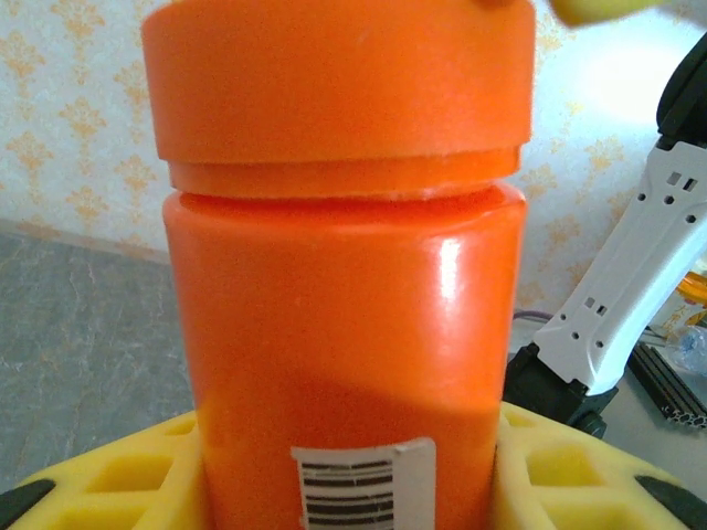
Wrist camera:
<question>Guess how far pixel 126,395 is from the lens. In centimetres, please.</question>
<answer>41.1cm</answer>
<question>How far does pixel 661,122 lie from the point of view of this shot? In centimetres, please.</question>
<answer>30.3cm</answer>
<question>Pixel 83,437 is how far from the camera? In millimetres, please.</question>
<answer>365mm</answer>
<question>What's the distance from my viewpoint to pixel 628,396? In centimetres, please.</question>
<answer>59.1cm</answer>
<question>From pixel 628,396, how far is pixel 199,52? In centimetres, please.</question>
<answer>70.8cm</answer>
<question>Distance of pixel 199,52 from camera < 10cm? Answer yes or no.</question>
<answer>Yes</answer>
